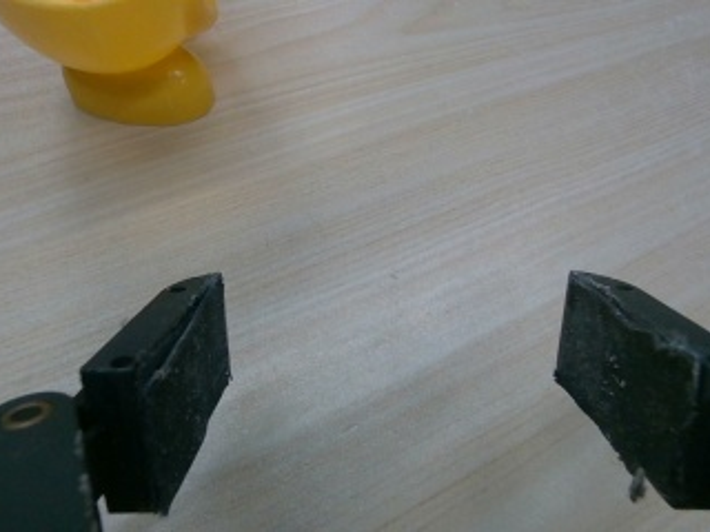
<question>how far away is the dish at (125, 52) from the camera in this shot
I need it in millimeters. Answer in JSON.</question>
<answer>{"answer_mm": 134}</answer>
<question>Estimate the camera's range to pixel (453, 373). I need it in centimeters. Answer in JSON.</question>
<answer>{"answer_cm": 13.2}</answer>
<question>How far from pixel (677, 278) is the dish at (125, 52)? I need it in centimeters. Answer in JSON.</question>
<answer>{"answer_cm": 18.3}</answer>
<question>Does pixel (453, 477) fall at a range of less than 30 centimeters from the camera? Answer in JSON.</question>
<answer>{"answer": true}</answer>
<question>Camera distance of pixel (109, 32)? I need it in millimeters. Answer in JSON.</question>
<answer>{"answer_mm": 126}</answer>
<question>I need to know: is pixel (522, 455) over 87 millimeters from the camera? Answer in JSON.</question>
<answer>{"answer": true}</answer>
